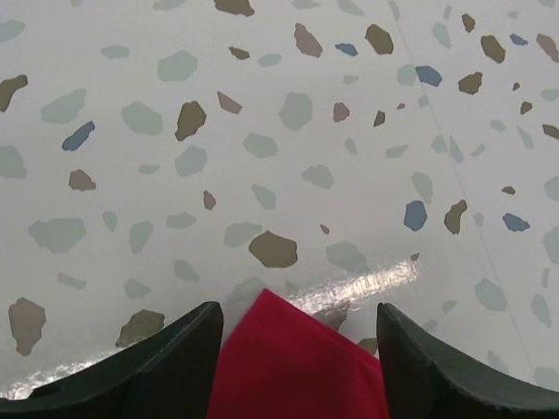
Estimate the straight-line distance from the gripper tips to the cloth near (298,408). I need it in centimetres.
4.3 centimetres

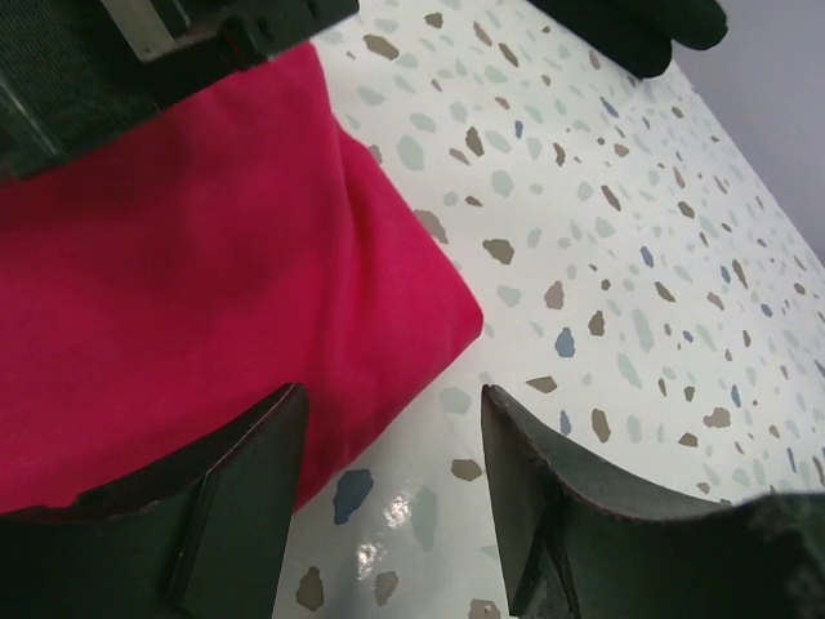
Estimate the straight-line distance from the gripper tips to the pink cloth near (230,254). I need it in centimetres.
6.7 centimetres

